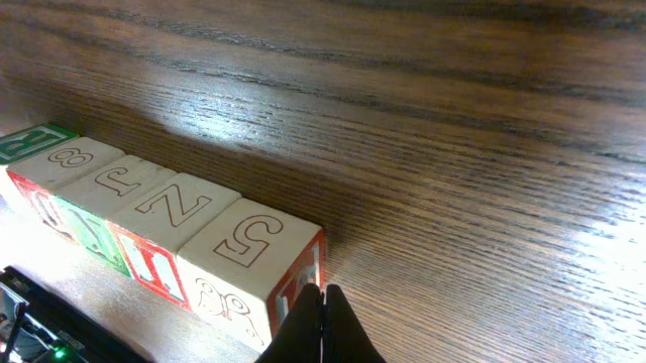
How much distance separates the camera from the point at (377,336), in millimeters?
114 mm from the camera.
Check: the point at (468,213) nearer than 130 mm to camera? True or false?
True
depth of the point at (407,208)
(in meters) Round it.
Roughly 0.08 m.
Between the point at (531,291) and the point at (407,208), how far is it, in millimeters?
I'd say 34 mm.
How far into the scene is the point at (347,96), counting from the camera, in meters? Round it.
0.07 m from the camera.
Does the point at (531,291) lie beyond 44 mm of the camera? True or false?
True
